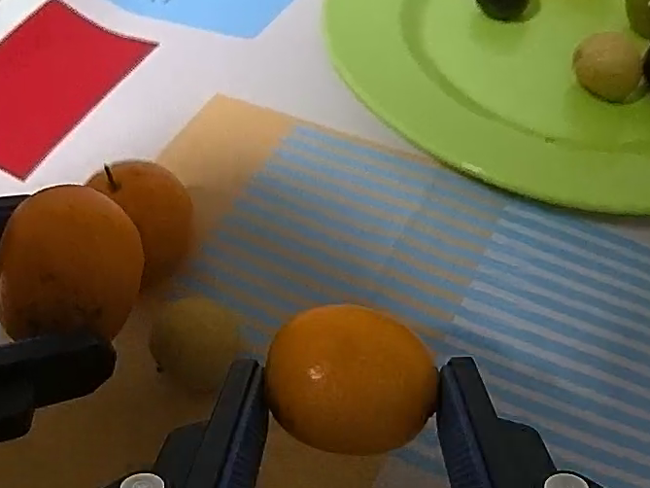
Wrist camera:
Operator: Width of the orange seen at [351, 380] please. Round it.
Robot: 3 centimetres.
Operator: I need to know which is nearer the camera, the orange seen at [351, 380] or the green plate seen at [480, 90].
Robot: The orange.
